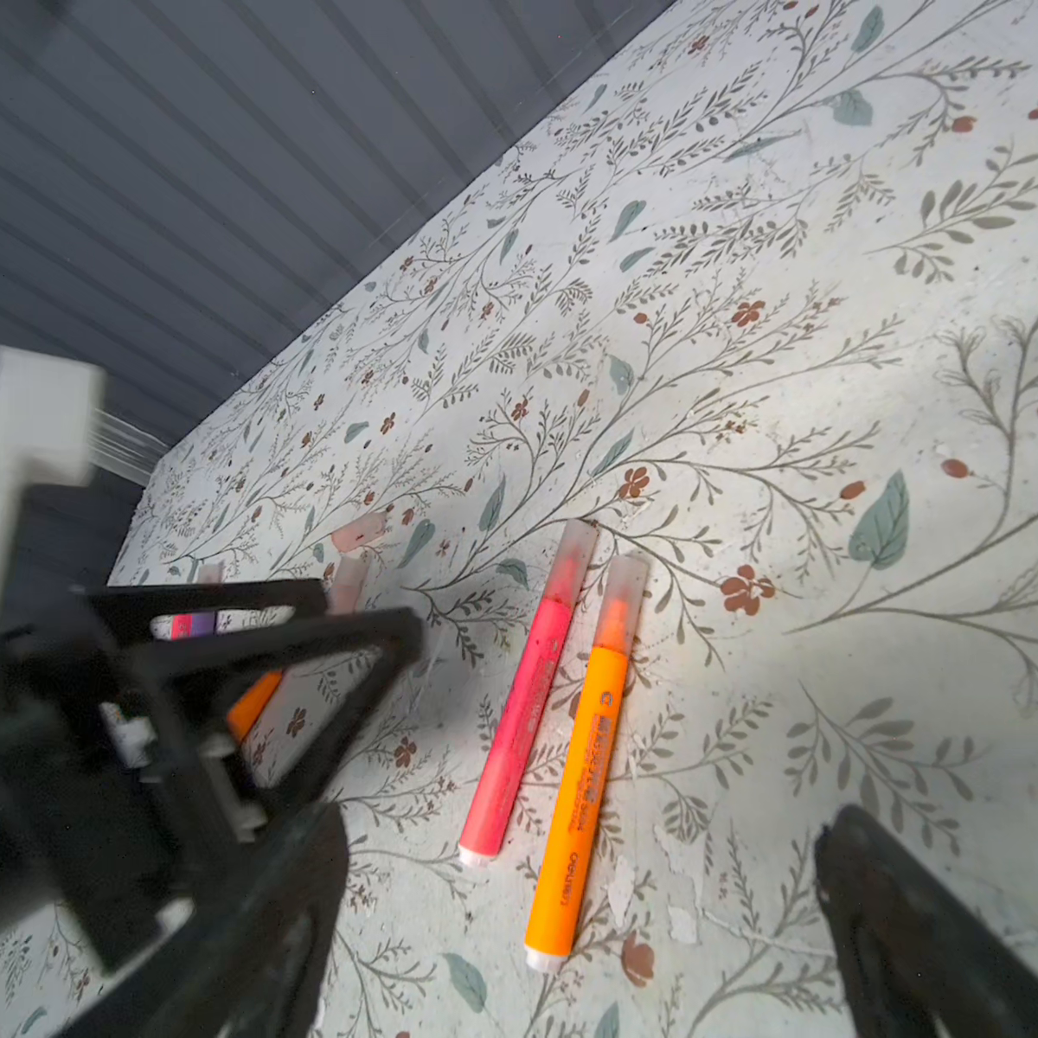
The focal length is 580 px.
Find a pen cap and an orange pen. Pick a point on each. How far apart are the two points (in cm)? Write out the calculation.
Pen cap: at (628, 571), depth ≈ 23.3 cm
Orange pen: at (554, 920), depth ≈ 18.9 cm
Offset in the image plane ≈ 10.6 cm
Depth offset = 23.3 − 18.9 = 4.4 cm
Total distance = √(offset in the image plane² + depth offset²) = √(10.6² + 4.4²) = 11.5 cm
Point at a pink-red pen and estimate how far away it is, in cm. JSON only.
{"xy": [530, 689], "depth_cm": 23.8}
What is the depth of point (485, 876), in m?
0.225
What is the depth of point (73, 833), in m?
0.136
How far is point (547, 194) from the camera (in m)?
0.437
